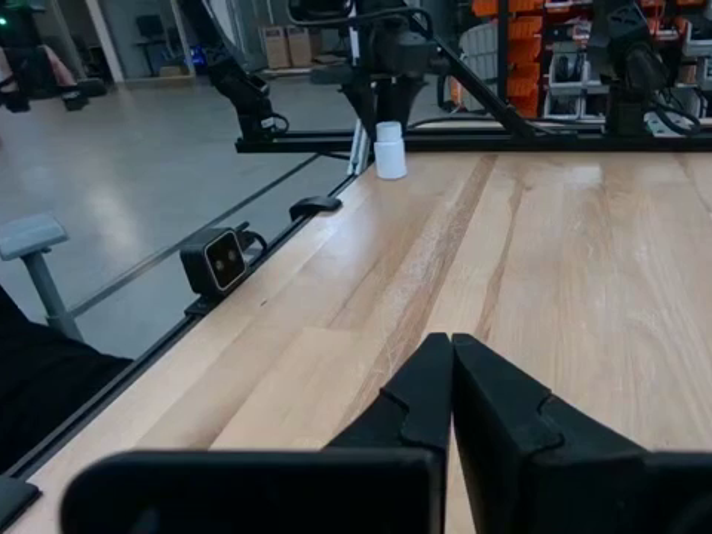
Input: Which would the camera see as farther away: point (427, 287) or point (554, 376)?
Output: Point (427, 287).
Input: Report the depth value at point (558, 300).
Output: 14.3 in.
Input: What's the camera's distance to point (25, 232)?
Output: 29.5 in.
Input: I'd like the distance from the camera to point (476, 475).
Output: 3.1 in.
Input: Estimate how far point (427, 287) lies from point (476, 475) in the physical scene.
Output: 13.0 in.
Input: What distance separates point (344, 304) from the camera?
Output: 15.7 in.
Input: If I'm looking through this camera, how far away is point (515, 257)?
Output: 16.9 in.
